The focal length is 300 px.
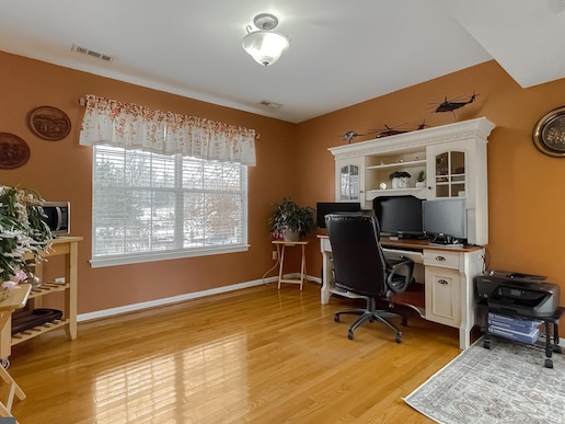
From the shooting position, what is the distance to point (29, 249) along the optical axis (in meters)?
1.60

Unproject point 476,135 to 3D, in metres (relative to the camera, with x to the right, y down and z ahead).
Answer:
(1.78, -0.70, 2.67)

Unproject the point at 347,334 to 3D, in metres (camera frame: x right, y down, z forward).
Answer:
(0.59, 1.11, 2.74)

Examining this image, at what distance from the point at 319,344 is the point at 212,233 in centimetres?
212

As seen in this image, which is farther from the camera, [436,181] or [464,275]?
[436,181]

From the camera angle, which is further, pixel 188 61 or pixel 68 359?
pixel 188 61

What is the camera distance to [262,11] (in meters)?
2.09

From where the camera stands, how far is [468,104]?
2977 millimetres

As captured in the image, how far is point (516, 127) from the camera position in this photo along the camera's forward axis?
2672 millimetres

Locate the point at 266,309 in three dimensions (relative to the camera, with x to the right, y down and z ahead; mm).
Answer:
(-176, 1096, 3421)

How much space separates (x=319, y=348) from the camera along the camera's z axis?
8.12 ft

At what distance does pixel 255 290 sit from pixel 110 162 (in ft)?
7.90

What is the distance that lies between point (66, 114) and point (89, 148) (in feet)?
1.21

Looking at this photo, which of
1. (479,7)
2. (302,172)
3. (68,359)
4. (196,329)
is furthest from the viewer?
(302,172)

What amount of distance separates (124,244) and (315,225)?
2.53m

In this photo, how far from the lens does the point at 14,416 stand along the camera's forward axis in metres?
1.70

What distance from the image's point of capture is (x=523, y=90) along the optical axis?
2.63 meters

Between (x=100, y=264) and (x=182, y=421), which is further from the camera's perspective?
(x=100, y=264)

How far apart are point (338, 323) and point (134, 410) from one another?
1875mm

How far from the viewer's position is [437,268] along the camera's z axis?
2634mm

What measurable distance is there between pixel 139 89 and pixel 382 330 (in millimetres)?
3651

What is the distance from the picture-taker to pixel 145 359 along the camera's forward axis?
7.63 feet

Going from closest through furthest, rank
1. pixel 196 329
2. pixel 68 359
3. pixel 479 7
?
pixel 479 7
pixel 68 359
pixel 196 329
